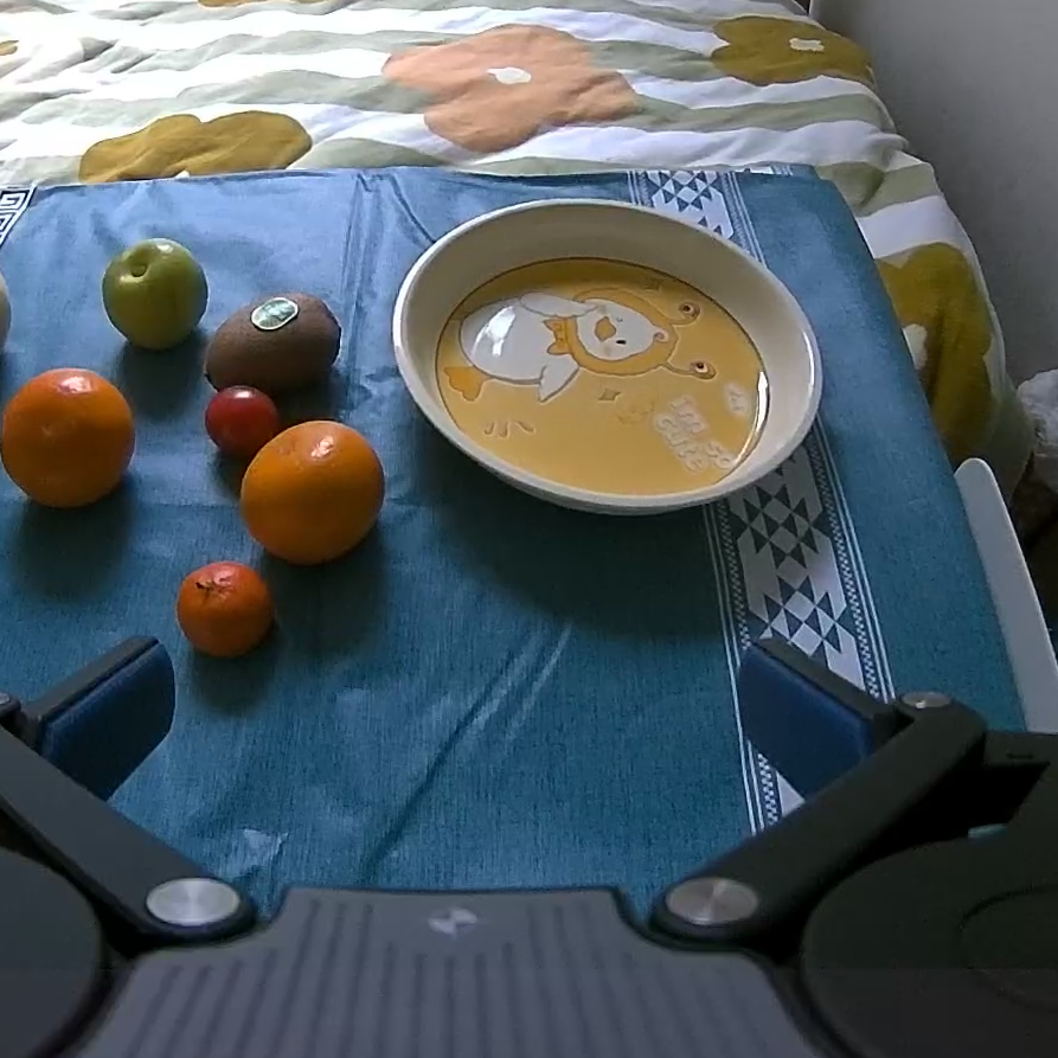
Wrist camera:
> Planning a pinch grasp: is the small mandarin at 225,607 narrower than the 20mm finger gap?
No.
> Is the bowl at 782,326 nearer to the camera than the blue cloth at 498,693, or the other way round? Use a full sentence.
Checking the blue cloth at 498,693 against the bowl at 782,326, the one with less depth is the blue cloth.
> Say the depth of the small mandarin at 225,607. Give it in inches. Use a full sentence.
The small mandarin at 225,607 appears at a camera distance of 12.6in.
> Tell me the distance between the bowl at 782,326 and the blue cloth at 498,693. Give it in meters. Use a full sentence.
A straight line from the bowl at 782,326 to the blue cloth at 498,693 would be 0.233m long.
